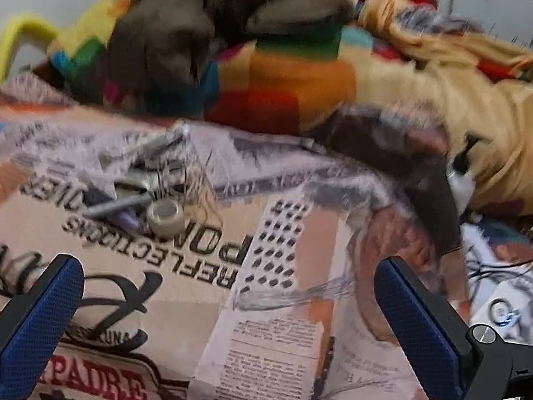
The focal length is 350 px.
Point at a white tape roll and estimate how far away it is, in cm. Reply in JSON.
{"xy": [166, 216], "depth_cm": 37.1}
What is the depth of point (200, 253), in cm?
34.1
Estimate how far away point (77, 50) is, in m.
0.804
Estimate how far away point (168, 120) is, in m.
0.547
